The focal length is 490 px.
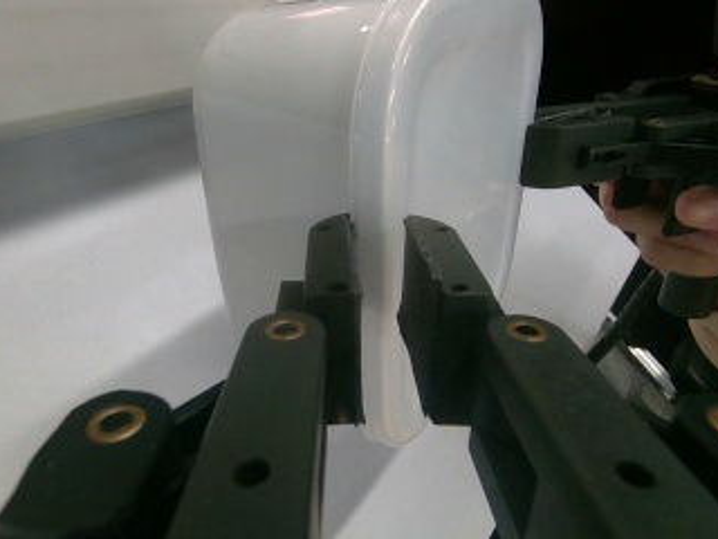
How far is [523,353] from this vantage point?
70mm

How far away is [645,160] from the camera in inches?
7.04

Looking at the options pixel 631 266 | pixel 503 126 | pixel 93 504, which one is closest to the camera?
pixel 93 504

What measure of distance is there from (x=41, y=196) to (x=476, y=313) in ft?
0.712

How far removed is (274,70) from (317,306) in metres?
0.082

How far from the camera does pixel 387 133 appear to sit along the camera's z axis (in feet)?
0.365

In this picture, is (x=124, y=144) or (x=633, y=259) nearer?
(x=124, y=144)

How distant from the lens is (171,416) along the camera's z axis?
2.39 inches

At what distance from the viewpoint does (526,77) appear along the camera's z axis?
0.180 metres

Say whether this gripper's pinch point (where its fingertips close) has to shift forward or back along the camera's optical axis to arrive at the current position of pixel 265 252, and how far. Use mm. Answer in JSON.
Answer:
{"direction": "forward", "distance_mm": 56}

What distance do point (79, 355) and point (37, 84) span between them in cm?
13.6

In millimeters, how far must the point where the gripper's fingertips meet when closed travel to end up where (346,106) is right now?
37

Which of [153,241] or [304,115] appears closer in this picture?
[304,115]

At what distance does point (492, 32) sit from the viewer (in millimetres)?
157

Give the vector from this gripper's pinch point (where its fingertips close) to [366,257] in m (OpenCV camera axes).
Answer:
(0.000, 0.001, 0.018)

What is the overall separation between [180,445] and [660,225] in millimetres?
238

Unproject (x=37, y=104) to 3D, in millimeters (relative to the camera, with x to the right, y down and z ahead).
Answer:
(-152, -78, 224)

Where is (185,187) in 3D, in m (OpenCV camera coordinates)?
(-0.094, -0.044, 0.261)

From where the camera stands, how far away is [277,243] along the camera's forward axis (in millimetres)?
160

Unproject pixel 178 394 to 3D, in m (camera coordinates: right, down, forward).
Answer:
(-0.077, 0.053, 0.205)

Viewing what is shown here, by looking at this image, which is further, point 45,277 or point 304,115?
point 45,277

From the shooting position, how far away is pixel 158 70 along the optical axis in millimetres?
275

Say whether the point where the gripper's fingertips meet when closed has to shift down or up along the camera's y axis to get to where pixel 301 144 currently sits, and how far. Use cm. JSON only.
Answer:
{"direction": "up", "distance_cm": 2.9}

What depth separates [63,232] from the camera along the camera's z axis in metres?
0.215

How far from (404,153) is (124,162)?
0.188 meters

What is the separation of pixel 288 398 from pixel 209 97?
12.0 centimetres

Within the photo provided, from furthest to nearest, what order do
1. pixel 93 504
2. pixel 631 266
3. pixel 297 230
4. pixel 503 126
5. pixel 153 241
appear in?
pixel 631 266 → pixel 153 241 → pixel 503 126 → pixel 297 230 → pixel 93 504
